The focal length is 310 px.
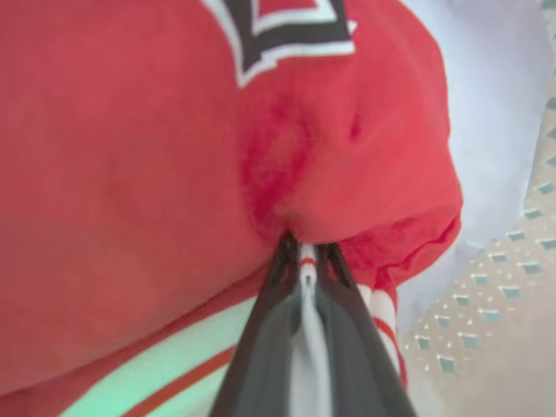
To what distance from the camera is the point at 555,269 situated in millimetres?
95

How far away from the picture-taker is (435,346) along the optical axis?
113mm

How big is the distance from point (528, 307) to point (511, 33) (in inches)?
4.42

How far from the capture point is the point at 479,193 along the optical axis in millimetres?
138

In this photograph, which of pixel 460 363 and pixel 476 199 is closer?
pixel 460 363

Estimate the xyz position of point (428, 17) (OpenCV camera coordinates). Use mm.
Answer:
(68, -86, 134)

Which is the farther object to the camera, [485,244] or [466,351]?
[485,244]

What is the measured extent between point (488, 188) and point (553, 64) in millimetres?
56

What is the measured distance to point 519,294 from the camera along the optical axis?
10.0cm

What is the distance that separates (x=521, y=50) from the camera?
0.120m

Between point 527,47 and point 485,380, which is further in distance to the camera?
point 527,47

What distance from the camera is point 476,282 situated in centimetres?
11.8

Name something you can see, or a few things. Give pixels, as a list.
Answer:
- jersey (88, 164)

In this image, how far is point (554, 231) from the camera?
4.06 inches

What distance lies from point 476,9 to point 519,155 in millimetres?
66

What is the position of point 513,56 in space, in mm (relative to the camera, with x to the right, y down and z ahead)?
(103, -67, 125)

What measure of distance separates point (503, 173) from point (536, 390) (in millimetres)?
94

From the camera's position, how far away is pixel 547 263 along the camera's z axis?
3.88 inches
